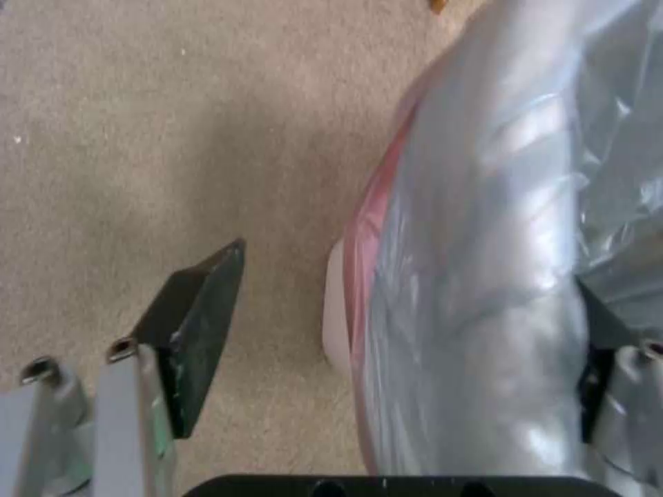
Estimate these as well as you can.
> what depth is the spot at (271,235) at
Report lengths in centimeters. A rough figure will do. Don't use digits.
thirty-two centimetres
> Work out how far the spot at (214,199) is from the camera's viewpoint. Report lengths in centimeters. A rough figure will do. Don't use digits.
thirty-one centimetres
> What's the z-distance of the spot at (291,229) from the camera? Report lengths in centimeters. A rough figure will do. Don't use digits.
thirty-three centimetres
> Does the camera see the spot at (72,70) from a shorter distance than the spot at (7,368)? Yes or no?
no
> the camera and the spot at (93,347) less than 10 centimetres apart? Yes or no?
no
